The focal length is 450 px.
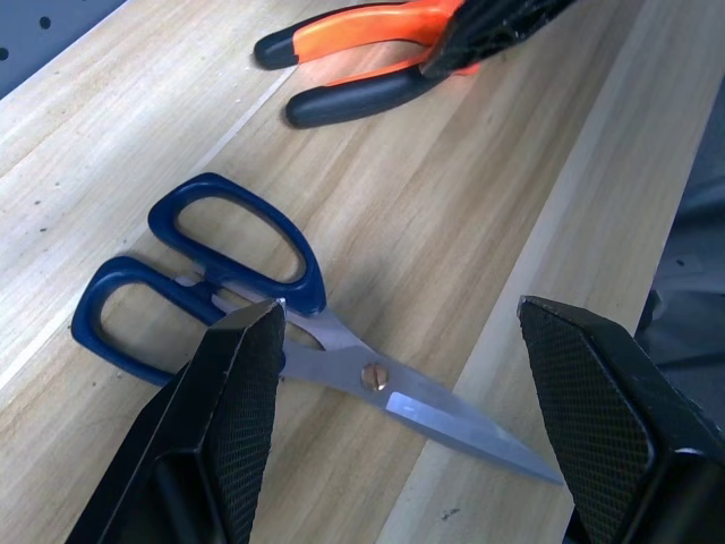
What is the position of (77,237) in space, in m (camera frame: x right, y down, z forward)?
(-0.115, -0.015, 0.180)

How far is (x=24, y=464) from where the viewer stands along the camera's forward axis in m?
0.15

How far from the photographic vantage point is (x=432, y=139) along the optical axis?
210 mm

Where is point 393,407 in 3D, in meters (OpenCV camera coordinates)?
(0.011, 0.046, 0.154)

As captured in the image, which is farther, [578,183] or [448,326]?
[578,183]

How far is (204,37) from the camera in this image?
230 mm

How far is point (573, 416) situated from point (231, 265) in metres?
0.13

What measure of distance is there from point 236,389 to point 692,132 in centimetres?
25.6

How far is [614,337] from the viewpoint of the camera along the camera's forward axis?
0.245 ft

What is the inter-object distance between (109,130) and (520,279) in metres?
0.19

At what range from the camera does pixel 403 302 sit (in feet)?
0.58

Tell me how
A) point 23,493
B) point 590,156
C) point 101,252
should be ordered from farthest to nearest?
point 590,156
point 101,252
point 23,493

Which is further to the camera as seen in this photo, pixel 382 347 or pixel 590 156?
pixel 590 156

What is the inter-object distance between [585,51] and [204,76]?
0.20 meters

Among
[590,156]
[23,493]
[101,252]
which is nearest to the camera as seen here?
[23,493]

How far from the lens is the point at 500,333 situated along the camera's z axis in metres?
0.17

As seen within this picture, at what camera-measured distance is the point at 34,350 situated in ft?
0.53

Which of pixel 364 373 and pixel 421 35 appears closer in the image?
pixel 364 373

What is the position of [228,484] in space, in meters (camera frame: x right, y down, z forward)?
(-0.020, 0.031, 0.066)

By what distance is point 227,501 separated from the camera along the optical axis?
66 mm

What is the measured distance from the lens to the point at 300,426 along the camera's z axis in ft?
0.51

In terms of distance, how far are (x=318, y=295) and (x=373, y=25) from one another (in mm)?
146

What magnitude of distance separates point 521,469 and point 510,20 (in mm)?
157
